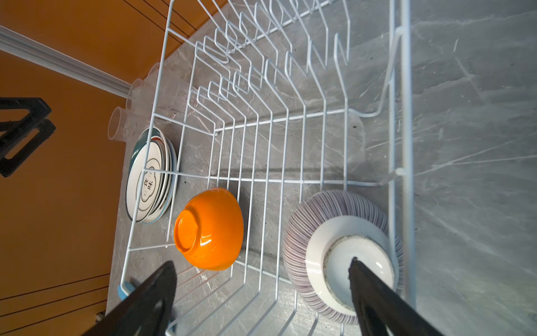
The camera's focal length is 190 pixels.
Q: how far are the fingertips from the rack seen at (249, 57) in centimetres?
35.7 centimeters
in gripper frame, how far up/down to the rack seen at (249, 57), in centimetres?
Up 9.3 centimeters
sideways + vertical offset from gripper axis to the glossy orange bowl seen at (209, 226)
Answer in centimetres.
Left 6.6 centimeters; down 9.3 centimeters
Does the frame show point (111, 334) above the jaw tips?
No
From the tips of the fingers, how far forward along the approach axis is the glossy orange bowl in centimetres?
12.4 centimeters
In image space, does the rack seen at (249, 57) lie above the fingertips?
Yes
